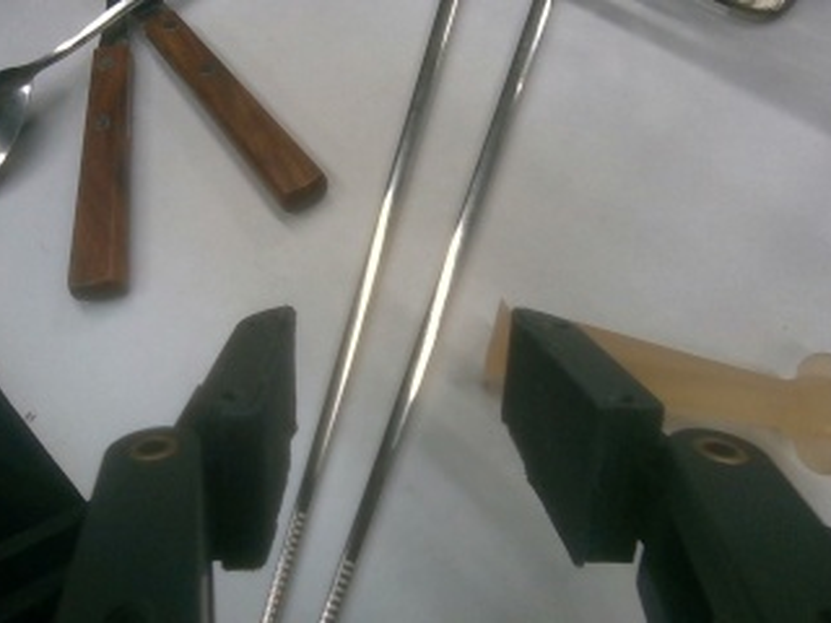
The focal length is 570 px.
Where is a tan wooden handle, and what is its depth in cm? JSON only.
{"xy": [294, 180], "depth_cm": 16.7}
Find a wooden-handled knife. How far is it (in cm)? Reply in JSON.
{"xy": [97, 268], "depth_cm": 16.4}
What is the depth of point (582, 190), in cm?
16.7
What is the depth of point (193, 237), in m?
0.176
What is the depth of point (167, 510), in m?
0.057
